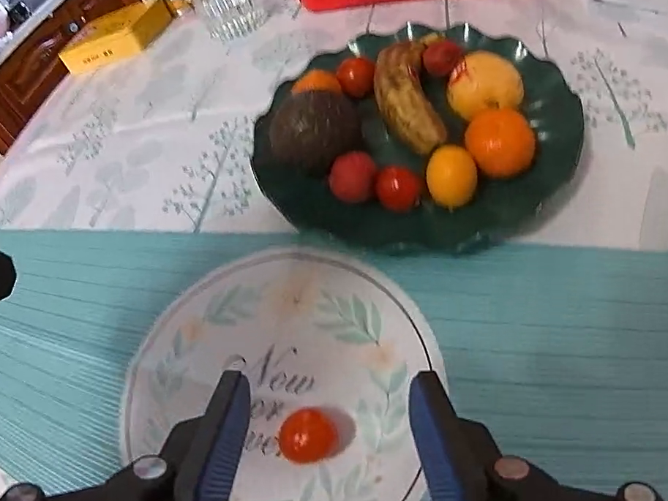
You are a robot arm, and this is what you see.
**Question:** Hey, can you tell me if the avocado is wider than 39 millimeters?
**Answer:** yes

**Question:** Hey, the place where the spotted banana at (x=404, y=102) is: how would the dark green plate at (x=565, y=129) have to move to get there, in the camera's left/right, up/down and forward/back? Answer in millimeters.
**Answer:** left: 107 millimeters, up: 18 millimeters, forward: 25 millimeters

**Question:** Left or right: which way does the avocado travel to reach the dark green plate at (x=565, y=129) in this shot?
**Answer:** right

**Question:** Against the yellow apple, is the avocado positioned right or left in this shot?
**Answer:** left

